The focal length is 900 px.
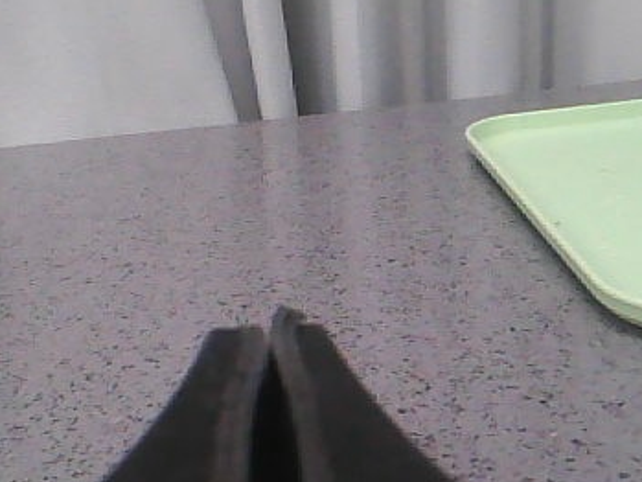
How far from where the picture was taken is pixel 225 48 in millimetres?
633

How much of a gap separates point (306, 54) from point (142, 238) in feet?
0.798

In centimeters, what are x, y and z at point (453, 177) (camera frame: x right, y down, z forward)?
(7.3, -3.5, 50.2)

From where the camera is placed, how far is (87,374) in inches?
13.16

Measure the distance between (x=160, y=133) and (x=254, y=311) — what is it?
30.6cm

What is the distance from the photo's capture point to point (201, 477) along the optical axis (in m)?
0.079

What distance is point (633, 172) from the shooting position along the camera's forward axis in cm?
48.2

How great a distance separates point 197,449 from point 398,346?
0.254 m

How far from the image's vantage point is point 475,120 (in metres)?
0.602

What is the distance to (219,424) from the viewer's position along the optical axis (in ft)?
0.295

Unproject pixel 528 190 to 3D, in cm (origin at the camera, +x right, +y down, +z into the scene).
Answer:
(10.6, -2.6, 46.9)

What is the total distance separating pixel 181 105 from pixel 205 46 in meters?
0.046

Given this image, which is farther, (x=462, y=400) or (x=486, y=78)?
(x=486, y=78)

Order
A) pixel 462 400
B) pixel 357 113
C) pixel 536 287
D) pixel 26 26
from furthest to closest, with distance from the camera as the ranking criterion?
pixel 357 113 → pixel 26 26 → pixel 536 287 → pixel 462 400

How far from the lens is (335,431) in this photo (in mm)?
89

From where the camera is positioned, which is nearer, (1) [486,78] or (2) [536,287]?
(2) [536,287]

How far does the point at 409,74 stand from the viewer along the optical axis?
2.173ft

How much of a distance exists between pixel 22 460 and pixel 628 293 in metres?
0.228

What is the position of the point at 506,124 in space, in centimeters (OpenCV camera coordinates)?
(11.2, -7.1, 55.2)

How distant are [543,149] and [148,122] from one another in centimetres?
27.9

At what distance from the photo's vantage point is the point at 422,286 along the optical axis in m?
0.380

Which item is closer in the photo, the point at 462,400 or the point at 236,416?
the point at 236,416

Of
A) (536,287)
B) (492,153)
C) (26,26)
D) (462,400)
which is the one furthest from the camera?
(26,26)
